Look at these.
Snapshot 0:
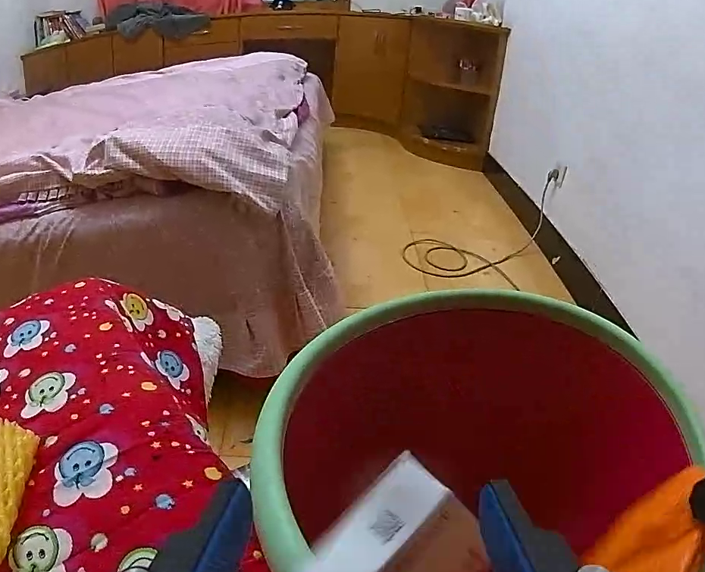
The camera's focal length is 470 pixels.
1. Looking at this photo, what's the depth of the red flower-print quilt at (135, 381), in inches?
9.7 in.
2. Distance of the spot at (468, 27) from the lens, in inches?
82.7 in.
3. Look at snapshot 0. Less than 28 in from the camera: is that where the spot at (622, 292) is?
No.
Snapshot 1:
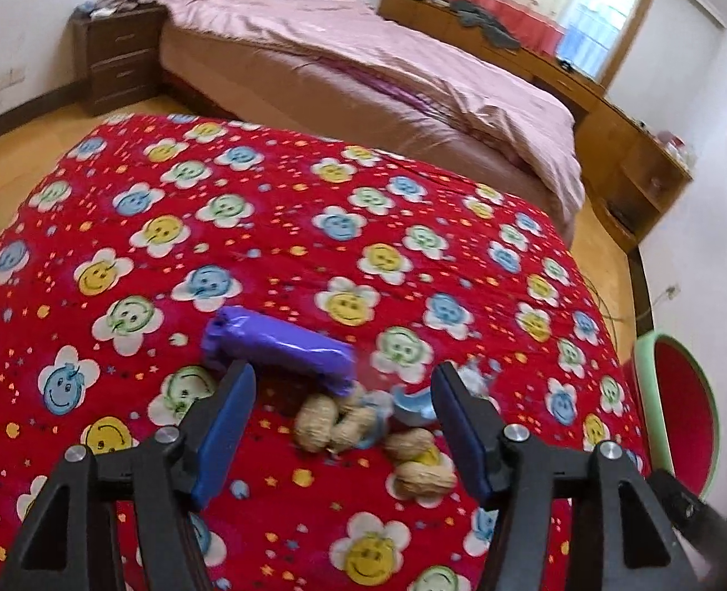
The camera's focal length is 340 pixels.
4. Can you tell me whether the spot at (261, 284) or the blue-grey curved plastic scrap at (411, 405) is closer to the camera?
The blue-grey curved plastic scrap at (411, 405).
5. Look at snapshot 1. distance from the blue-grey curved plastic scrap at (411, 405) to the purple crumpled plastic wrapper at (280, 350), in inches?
2.7 in.
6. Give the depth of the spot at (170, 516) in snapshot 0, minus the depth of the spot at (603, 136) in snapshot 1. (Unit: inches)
-76.2 in.
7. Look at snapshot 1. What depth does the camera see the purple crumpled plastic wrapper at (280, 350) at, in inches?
5.9 in.
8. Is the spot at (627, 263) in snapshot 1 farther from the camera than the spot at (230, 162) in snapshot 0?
Yes.
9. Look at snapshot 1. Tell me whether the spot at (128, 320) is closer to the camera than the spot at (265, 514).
No.
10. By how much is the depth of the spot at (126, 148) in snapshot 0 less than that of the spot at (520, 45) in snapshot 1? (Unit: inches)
58.4 in.
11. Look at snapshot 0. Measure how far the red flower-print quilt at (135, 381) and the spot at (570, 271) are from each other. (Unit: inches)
58.2 in.
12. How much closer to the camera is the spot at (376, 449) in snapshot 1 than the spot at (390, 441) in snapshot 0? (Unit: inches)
6.2 in.
